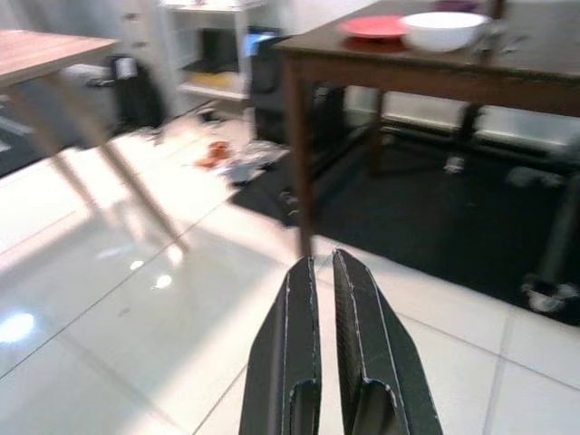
Would the point at (206, 226) be farther from the viewpoint than the point at (102, 150)?
Yes
distance from camera to the point at (63, 47)? Give it in centimetres.
88.5 centimetres
What's the depth of the point at (479, 407) in this frame? Give it in centimetres.
77.4 centimetres
